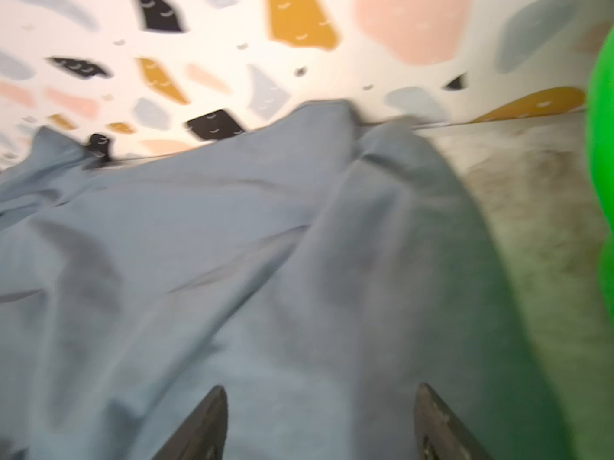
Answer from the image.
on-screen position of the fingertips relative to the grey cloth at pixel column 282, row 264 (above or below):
below
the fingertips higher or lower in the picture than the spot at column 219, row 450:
higher
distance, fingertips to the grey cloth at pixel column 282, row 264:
0.097 meters
